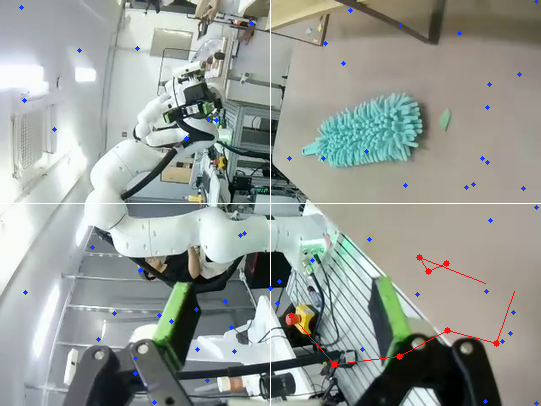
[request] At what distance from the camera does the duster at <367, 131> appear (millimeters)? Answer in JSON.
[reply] {"value_mm": 513}
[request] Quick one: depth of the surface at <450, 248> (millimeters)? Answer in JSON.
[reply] {"value_mm": 380}
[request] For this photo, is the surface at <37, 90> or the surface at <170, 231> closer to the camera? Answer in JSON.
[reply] {"value": "surface at <170, 231>"}
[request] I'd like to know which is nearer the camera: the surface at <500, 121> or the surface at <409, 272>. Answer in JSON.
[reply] {"value": "surface at <500, 121>"}
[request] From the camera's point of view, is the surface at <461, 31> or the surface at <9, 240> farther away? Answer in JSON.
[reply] {"value": "surface at <9, 240>"}
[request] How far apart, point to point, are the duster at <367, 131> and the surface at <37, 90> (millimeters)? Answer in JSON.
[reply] {"value_mm": 3330}
